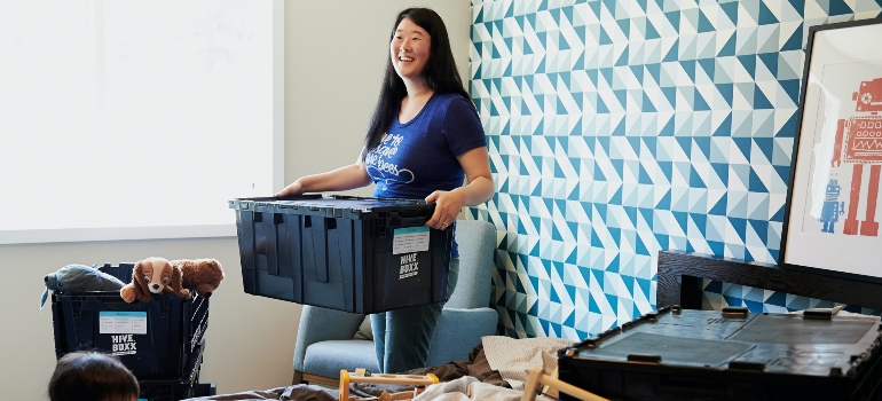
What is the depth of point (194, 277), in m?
2.555
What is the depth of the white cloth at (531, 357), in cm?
265.6
